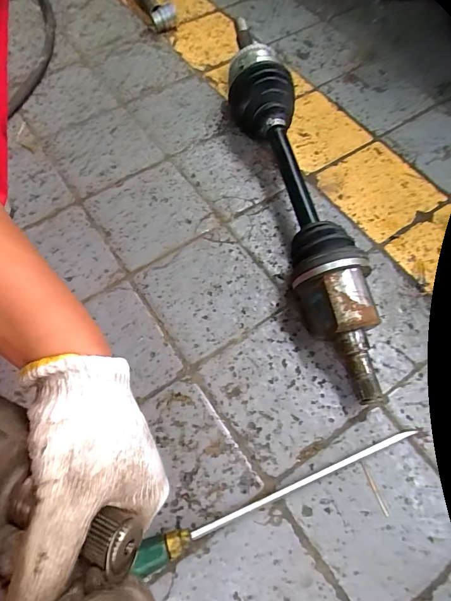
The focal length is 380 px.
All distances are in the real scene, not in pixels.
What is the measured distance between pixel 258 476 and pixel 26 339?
287 millimetres

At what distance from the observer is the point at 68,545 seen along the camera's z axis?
0.188 meters

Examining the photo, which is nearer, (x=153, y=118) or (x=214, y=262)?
(x=214, y=262)

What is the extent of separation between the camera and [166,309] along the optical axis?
48.7 cm

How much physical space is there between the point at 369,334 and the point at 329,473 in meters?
0.170

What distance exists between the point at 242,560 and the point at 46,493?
0.844ft

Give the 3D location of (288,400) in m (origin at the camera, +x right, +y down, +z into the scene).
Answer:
(0.072, 0.114, 0.436)

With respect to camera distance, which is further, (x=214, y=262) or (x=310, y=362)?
(x=214, y=262)

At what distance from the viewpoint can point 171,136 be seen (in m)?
0.615

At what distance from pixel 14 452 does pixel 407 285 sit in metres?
0.472

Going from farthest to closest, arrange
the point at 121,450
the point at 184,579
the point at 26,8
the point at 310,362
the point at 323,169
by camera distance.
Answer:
the point at 26,8
the point at 323,169
the point at 310,362
the point at 184,579
the point at 121,450

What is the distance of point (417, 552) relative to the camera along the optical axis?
0.372m

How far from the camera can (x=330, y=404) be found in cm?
43.4

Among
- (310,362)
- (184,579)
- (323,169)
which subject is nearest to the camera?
(184,579)

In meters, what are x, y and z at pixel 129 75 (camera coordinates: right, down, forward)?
(-0.170, -0.398, 0.678)

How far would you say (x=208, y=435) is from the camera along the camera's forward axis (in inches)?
16.53

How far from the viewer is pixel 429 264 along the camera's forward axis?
1.697ft

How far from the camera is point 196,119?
633 mm

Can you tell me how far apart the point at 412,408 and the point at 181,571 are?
0.296m

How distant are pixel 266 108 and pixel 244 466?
470mm

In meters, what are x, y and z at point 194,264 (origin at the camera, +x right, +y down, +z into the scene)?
(-0.042, -0.048, 0.514)

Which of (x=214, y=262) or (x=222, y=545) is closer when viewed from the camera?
(x=222, y=545)

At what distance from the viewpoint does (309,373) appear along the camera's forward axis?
0.451 metres
